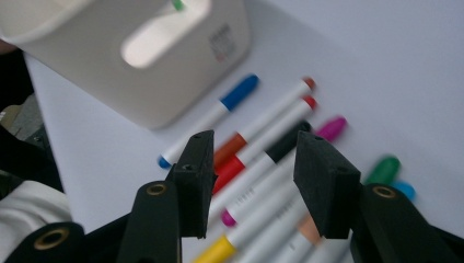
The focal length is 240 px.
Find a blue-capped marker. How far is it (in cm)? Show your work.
Location: (229, 101)
Endpoints: (159, 165), (256, 76)
Size in the image = √((256 − 159)² + (165 − 76)²) = 132 px
True size ≈ 13.5 cm
Depth = focal length × true size ÷ size in the image = 240 × 13.5 ÷ 132 = 24.5 cm
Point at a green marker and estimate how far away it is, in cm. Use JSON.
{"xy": [384, 172], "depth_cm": 17.9}
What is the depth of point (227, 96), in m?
0.249
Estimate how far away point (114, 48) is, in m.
0.168
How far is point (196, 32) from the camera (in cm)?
20.4
